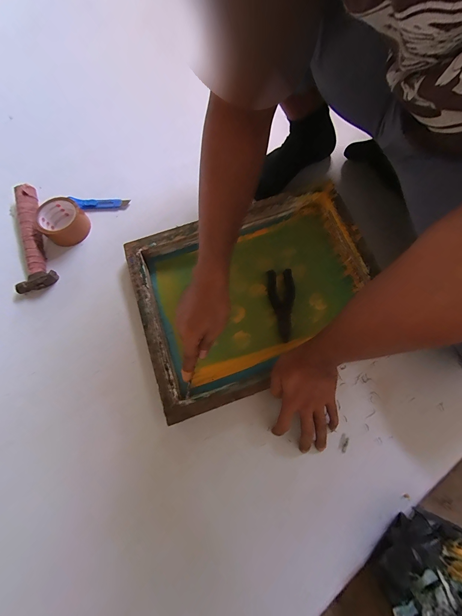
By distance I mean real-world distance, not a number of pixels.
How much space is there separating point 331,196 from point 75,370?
0.624 meters

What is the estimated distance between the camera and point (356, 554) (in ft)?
1.342

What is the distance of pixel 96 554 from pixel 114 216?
62.3cm

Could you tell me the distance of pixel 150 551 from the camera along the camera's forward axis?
401mm

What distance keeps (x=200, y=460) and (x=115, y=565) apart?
17.8 centimetres

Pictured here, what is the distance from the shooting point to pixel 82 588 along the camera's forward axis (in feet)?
1.229

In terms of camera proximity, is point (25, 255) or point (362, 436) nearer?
point (362, 436)

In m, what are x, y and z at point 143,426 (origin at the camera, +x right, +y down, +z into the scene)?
(-0.160, 0.216, 0.482)

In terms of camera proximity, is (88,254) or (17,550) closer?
(17,550)

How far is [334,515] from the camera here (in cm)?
42.2

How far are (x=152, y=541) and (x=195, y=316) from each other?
1.158 ft

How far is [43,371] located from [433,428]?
712 millimetres

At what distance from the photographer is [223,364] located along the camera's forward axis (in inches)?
19.79

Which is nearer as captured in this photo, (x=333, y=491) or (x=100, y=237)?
(x=333, y=491)

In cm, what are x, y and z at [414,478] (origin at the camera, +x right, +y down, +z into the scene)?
(30.5, 28.3, 44.0)

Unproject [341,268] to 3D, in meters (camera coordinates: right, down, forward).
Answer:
(0.226, -0.081, 0.543)

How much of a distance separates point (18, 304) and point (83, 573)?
1.571 ft

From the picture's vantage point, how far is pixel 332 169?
2.097ft

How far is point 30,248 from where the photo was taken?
1.817 ft

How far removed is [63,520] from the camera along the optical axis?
0.414 metres

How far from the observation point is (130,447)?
0.466 m
